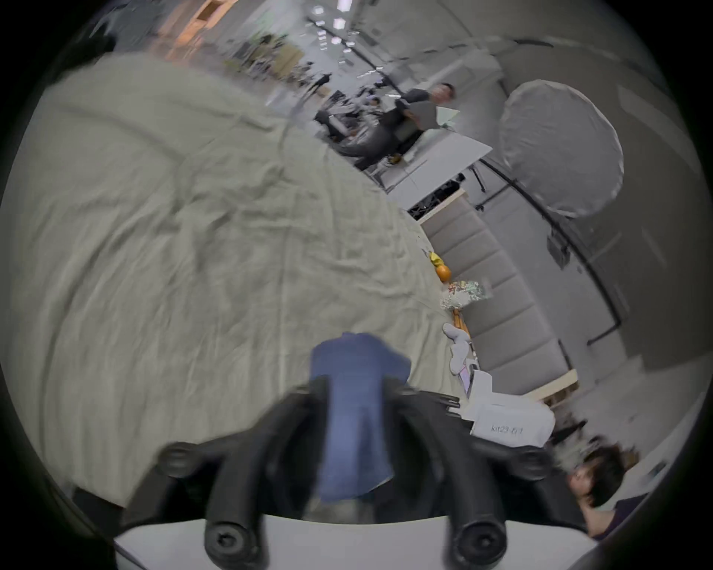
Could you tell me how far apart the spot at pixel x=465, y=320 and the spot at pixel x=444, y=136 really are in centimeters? 377.8
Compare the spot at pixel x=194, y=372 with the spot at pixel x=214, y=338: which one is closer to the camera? spot at pixel x=194, y=372
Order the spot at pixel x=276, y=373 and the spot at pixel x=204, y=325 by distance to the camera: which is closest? spot at pixel x=204, y=325
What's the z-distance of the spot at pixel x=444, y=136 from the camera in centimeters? 305.2
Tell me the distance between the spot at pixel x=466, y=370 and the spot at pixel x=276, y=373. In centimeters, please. 67.9
